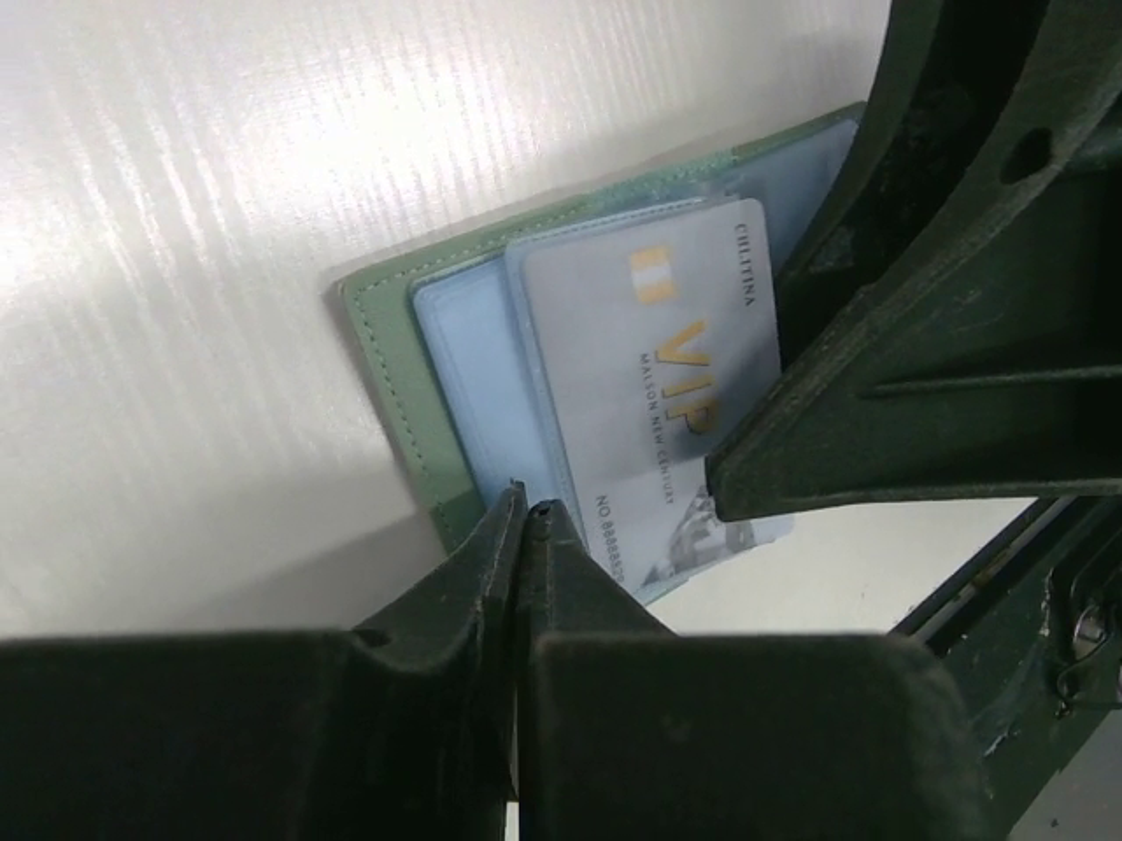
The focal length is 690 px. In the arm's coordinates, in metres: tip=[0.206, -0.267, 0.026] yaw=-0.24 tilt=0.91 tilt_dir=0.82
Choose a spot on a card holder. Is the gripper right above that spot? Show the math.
Card holder: pixel (430, 310)
Going straight down, the gripper lands at: (507, 503)
Offset right in the picture: about -0.021 m
Offset up in the picture: about 0.043 m
Picture right, in the arm's axes = (cos(yaw), sin(yaw)) = (cos(-0.24), sin(-0.24)) = (0.971, -0.238)
Picture up, in the arm's axes = (-sin(yaw), cos(yaw)) = (0.238, 0.971)
Move = offset right * picture right + offset up * picture up = -0.021 * (0.971, -0.238) + 0.043 * (0.238, 0.971) = (-0.010, 0.047) m
New position = tip + move = (0.206, -0.267) + (-0.010, 0.047) = (0.196, -0.220) m
Length of the move = sqrt((-0.010)^2 + 0.047^2) = 0.048 m
Lined up (within 0.02 m)? 0.048 >= 0.02, so no
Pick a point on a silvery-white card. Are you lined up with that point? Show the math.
Silvery-white card: pixel (653, 314)
Going straight down, the gripper lands at: (507, 503)
Offset right in the picture: about 0.024 m
Offset up in the picture: about 0.043 m
Picture right, in the arm's axes = (cos(yaw), sin(yaw)) = (cos(-0.24), sin(-0.24)) = (0.971, -0.238)
Picture up, in the arm's axes = (-sin(yaw), cos(yaw)) = (0.238, 0.971)
Move = offset right * picture right + offset up * picture up = 0.024 * (0.971, -0.238) + 0.043 * (0.238, 0.971) = (0.034, 0.036) m
New position = tip + move = (0.206, -0.267) + (0.034, 0.036) = (0.240, -0.231) m
Length of the move = sqrt(0.034^2 + 0.036^2) = 0.050 m
Lined up (within 0.02 m)? 0.050 >= 0.02, so no
